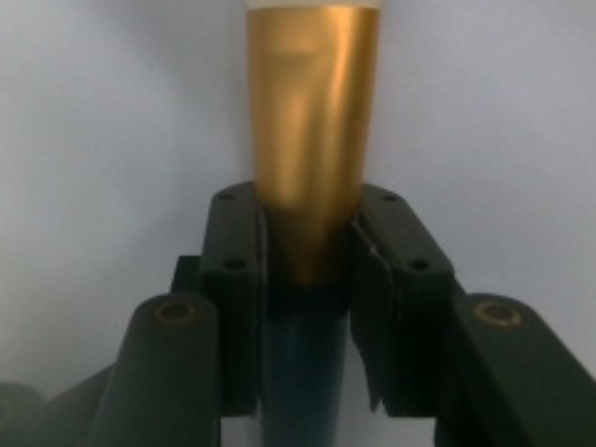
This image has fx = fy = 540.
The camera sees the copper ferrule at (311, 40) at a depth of 6.9 centimeters.
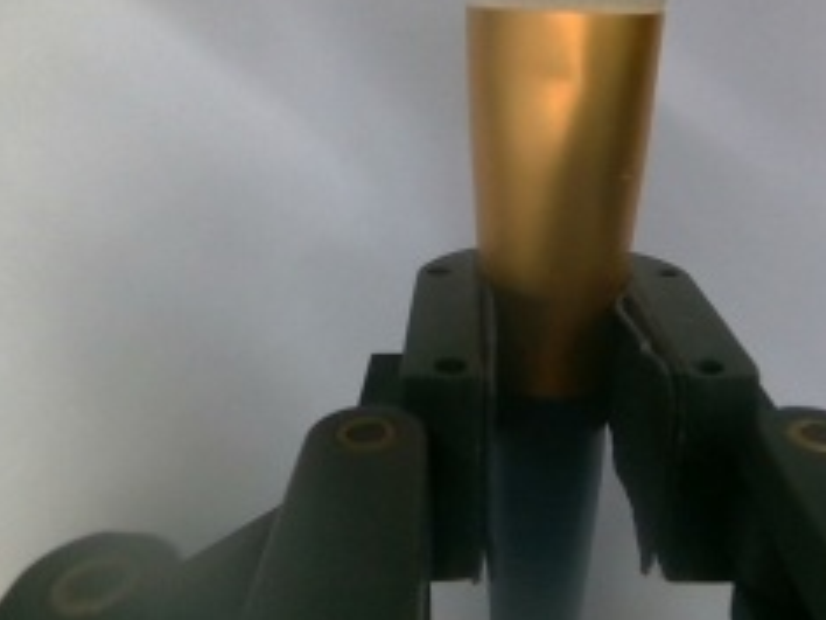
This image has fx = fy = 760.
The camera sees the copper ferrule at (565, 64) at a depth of 6.8 centimeters.
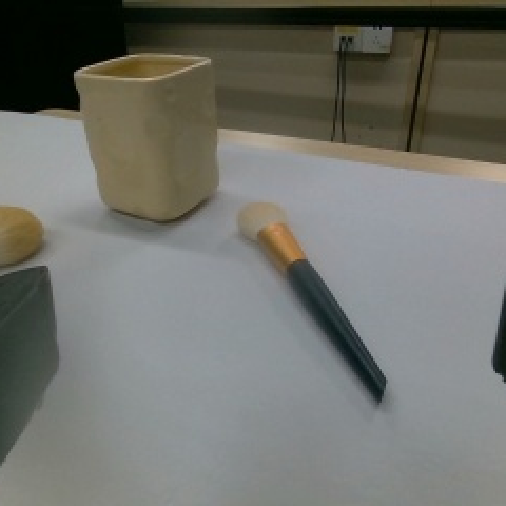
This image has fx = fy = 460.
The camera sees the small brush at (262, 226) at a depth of 31.4 centimeters.
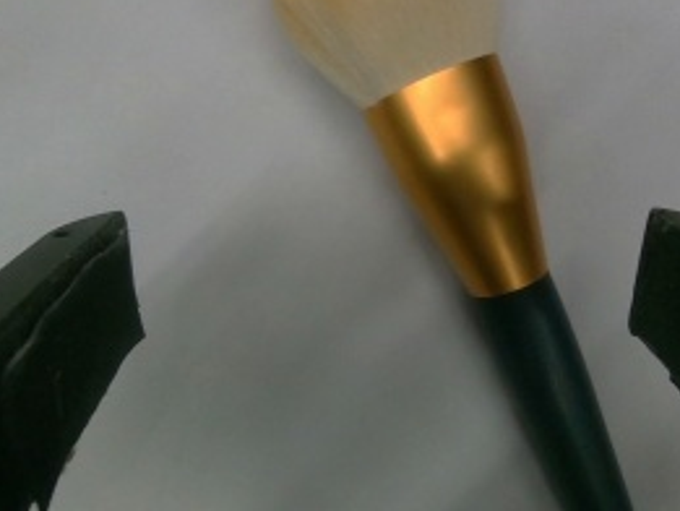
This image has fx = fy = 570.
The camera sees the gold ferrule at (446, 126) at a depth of 10.9 centimeters.
